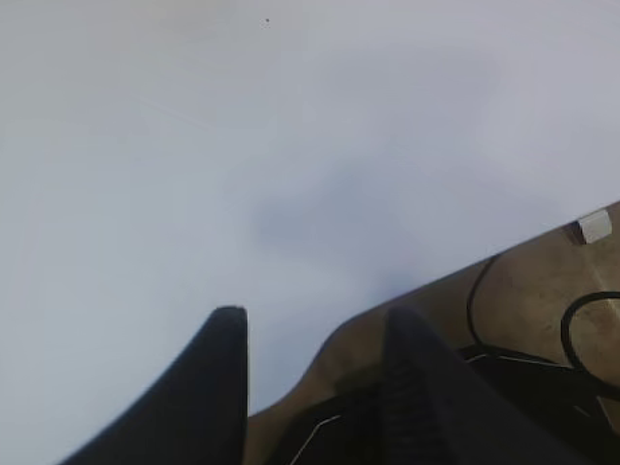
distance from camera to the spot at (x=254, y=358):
36 centimetres
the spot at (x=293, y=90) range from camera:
41 centimetres
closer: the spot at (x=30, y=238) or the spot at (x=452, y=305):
the spot at (x=30, y=238)
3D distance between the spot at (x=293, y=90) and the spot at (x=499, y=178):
14 centimetres
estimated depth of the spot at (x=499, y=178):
41 centimetres
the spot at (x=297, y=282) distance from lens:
38 centimetres
